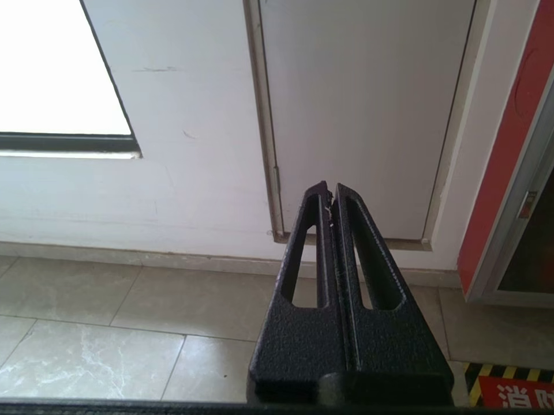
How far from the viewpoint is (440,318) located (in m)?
1.245

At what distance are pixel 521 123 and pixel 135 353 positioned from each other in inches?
51.46

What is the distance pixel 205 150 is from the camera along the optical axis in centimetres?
116.2

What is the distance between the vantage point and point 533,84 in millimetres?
769

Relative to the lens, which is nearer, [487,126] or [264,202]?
[487,126]

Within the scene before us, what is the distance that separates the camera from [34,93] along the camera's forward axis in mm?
1226

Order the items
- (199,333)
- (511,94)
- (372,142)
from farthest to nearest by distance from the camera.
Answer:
(199,333), (372,142), (511,94)

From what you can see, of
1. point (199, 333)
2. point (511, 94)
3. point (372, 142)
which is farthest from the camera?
point (199, 333)

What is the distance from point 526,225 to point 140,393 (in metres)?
1.200

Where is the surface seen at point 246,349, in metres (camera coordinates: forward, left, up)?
(1.238, 0.099, -0.469)

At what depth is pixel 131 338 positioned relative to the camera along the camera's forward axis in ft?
4.294

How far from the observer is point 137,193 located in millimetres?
1325

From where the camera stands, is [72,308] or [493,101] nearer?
[493,101]

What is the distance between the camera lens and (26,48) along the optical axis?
3.726 ft

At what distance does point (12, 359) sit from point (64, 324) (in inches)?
6.83

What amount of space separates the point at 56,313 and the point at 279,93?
114.4cm

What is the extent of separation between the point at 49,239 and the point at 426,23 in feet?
5.141

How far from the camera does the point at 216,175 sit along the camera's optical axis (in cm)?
121.6

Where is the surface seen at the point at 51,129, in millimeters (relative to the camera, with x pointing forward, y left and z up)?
(1307, 763, 263)

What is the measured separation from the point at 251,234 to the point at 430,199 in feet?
2.040

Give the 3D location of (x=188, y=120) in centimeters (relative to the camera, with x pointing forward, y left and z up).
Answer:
(110.8, 25.4, 25.3)

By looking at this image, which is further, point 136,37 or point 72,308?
point 72,308

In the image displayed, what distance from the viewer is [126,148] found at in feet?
4.112
